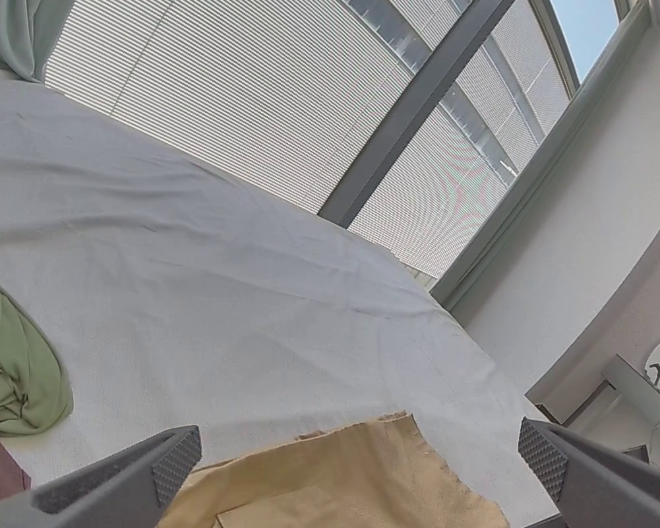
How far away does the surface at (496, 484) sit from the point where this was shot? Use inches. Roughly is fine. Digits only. 20
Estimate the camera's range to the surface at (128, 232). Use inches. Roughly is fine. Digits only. 20
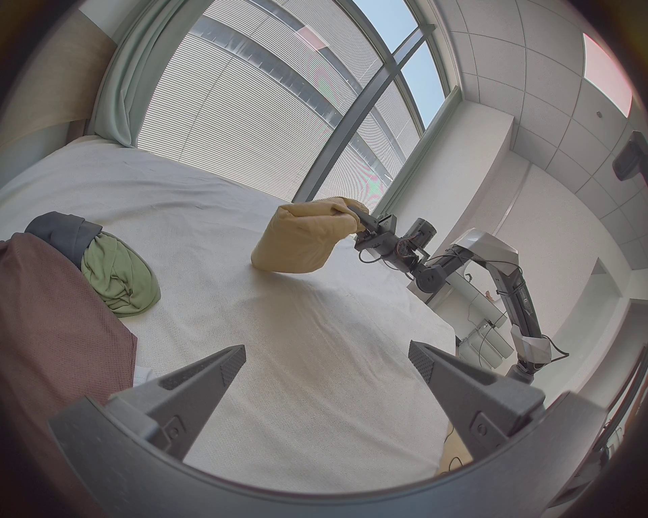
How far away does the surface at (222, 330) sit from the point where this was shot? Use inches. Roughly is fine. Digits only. 9
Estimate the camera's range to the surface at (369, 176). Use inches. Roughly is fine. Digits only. 69
